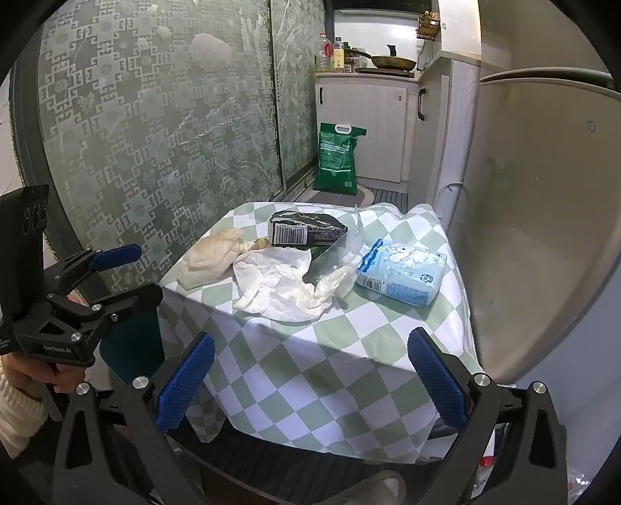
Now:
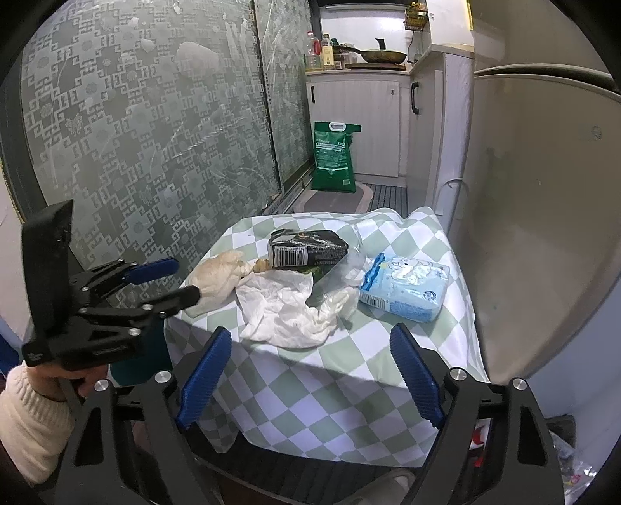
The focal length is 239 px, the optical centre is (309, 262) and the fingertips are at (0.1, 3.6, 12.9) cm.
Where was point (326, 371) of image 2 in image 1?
[319, 346]
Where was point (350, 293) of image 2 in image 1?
[347, 272]
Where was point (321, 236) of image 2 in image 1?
[321, 218]
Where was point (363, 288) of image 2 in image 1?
[360, 269]
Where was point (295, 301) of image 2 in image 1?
[292, 274]
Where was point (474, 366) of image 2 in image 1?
[470, 356]
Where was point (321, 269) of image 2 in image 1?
[319, 249]
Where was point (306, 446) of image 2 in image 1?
[292, 433]
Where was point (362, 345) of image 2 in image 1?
[357, 324]
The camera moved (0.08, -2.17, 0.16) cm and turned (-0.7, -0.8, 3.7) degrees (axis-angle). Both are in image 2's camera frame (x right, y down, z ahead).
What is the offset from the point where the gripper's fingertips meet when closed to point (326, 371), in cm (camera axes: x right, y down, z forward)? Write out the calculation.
Match in image 1: (319, 346)
Lens distortion: too large to triangulate
Depth: about 15.7 cm
Right of the camera: about 1.2 cm
Down from the camera: about 7.8 cm
Offset = (right, down, depth) - fingertips = (1.2, 7.8, 15.7) - (0.1, 3.6, 12.9) = (1.1, 4.2, 2.8) cm
Between the fingers? no
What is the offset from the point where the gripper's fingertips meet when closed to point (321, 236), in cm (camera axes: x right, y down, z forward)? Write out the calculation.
Match in image 1: (321, 218)
Lens distortion: small
Corrected for the turn = (321, 218) rotated by (0.7, 0.8, -3.7) degrees = (321, 214)
Disparity in y = 214 - 236 = -22 px
Pixels from centre = 214 - 262 = -48 px
Depth = (focal length * move down - pixels from centre * move ahead) / disparity = (239 * (-2.17) - (-48) * 0.16) / (-22) = (-518.63 - (-7.68)) / (-22) = -510.95 / (-22) = 23.2 cm
Right of the camera = (x - centre x) * depth / focal length = (321 - 309) * 23.2 / 239 = 1.2 cm
Down from the camera = (y - centre y) * depth / focal length = (236 - 262) * 23.2 / 239 = -2.5 cm
Offset = (right, down, depth) - fingertips = (1.2, -2.5, 23.2) - (0.1, 3.6, 12.9) = (1.1, -6.1, 10.3) cm
Between the fingers? no
